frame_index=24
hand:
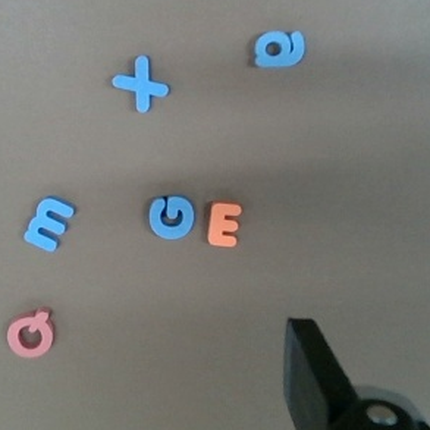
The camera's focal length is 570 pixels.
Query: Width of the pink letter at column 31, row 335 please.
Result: 1.3 in.
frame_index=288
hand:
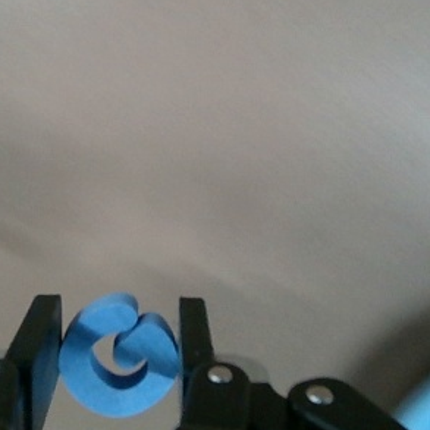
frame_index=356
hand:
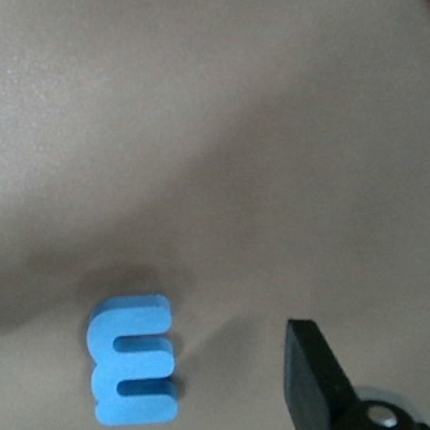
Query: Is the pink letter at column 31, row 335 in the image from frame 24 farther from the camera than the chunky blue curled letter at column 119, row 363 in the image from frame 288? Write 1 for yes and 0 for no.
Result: 1
